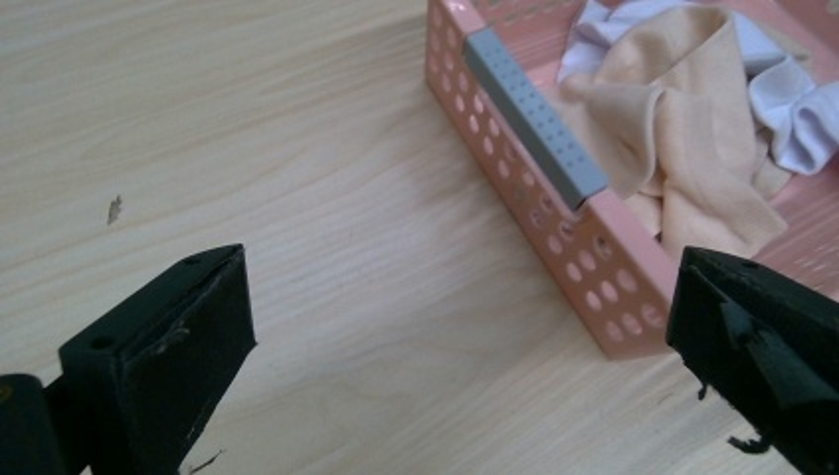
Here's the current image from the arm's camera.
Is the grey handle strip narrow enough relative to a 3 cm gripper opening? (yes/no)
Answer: yes
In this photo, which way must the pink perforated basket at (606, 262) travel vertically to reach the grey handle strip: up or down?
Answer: up
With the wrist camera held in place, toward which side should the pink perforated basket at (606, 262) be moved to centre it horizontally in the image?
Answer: left
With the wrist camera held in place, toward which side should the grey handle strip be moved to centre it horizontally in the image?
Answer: left
